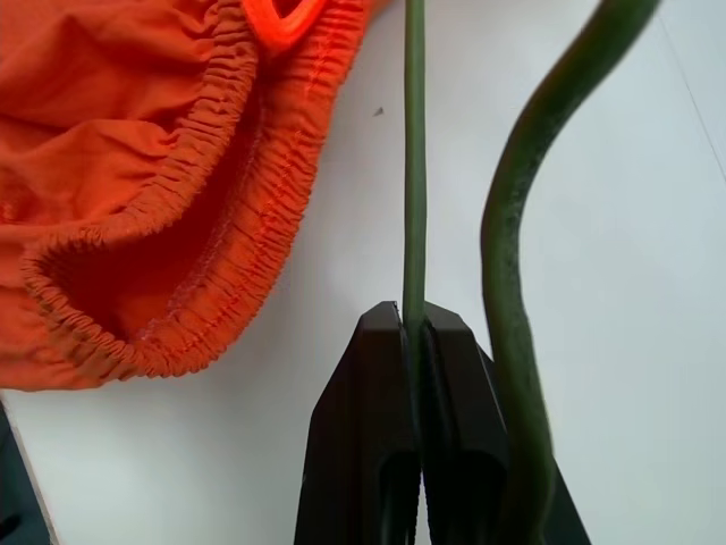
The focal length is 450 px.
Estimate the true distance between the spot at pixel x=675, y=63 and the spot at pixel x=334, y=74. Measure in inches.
11.0 in.

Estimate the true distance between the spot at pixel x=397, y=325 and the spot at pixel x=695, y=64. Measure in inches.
12.8 in.

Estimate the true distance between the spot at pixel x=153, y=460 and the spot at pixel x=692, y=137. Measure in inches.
13.1 in.

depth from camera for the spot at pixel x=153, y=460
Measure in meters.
0.145 m.

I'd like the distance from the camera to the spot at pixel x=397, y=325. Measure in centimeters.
7.7 cm.

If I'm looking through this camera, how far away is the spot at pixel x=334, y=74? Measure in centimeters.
9.8 cm.

